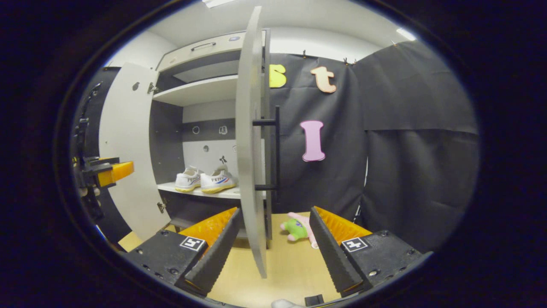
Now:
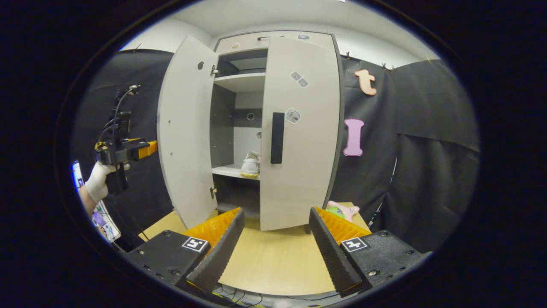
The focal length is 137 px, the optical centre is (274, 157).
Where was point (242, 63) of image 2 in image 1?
[187, 76]
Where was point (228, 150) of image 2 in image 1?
[178, 166]
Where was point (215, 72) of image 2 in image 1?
[154, 89]
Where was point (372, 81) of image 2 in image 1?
[330, 78]
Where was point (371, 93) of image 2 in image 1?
[329, 90]
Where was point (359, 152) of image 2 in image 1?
[320, 156]
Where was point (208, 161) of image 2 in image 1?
[152, 178]
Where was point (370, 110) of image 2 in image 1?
[329, 108]
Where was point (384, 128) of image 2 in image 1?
[349, 126]
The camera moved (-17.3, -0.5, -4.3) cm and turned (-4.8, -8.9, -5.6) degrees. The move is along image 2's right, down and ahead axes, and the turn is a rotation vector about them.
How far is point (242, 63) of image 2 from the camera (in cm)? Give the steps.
Same point in image 1: (187, 76)
Lens distortion: too large to triangulate
Depth by eye ≈ 53.8 cm
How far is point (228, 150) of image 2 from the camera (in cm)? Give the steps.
Same point in image 1: (178, 166)
Lens distortion: too large to triangulate
Depth by eye ≈ 71.6 cm
